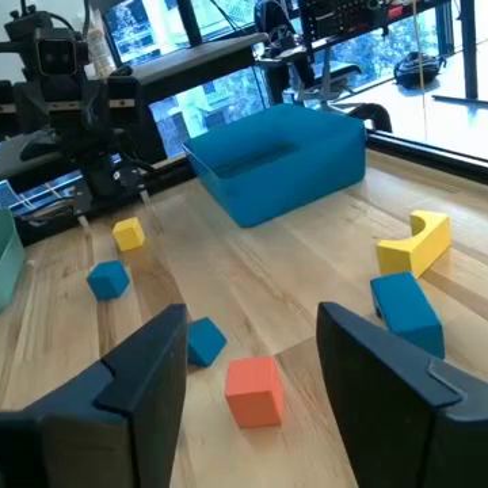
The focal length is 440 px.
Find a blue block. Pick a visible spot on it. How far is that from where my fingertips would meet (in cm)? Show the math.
Where the fingertips would meet: pixel (258, 320), depth ≈ 10.9 cm
Blue block: pixel (109, 278), depth ≈ 45.9 cm
Forward = object depth - fingertip depth = 45.9 - 10.9 = 35.0 cm
Right of the fingertips ≈ -12.2 cm
Down from the fingertips ≈ 1.6 cm
Straight-line distance = √(forward² + right² + down²) = √(35.0² + (-12.2)² + 1.6²) = 37.1 cm
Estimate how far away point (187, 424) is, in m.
0.296
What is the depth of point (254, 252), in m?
0.462
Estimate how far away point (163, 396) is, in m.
0.077
